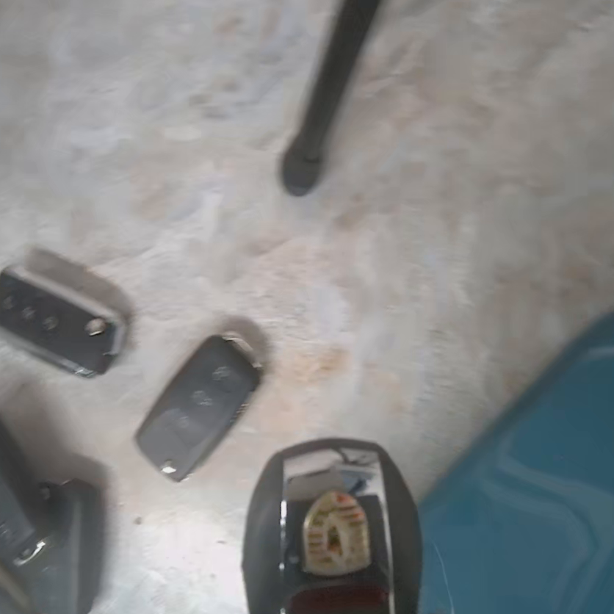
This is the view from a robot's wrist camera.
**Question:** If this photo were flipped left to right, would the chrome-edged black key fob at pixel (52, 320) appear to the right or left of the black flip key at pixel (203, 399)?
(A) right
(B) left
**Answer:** (A) right

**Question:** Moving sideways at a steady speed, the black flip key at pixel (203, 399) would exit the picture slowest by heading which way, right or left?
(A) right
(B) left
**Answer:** (A) right

